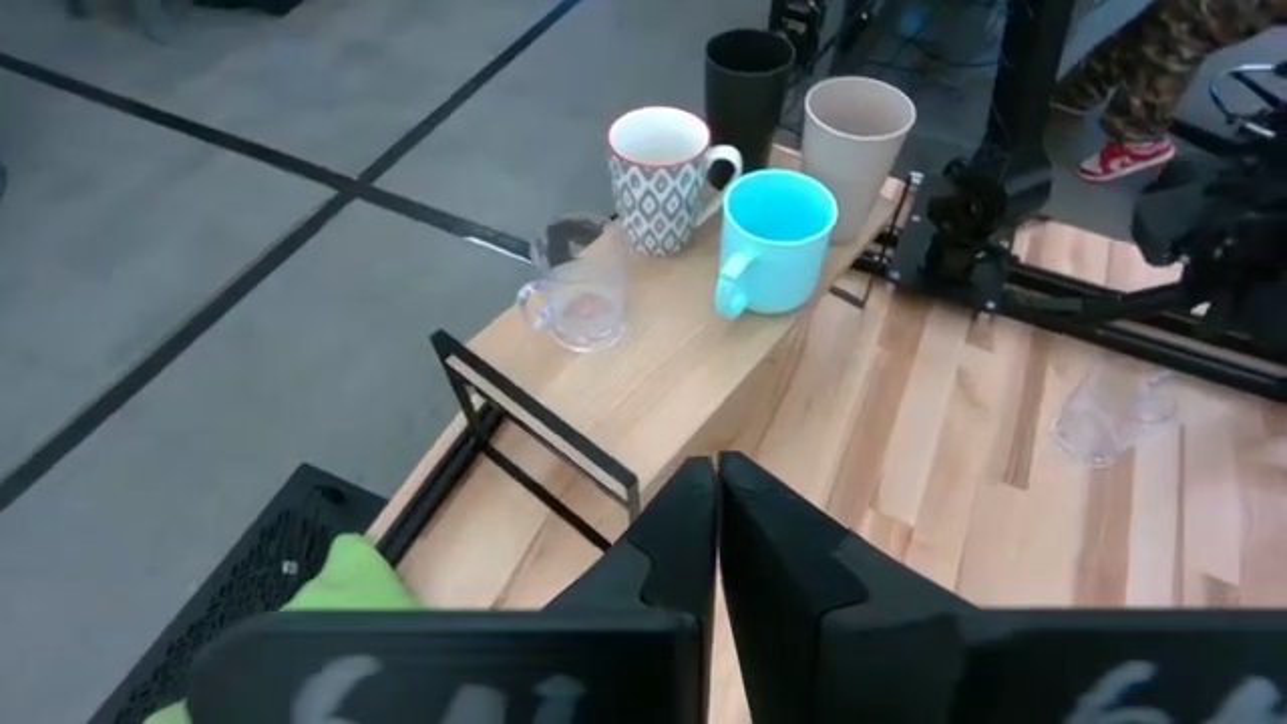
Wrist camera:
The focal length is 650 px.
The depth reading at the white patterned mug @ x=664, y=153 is 0.529 meters.
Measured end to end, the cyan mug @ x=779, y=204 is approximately 0.114 meters.
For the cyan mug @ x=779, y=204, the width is 0.080 meters.
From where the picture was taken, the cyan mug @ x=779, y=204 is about 0.531 meters away.
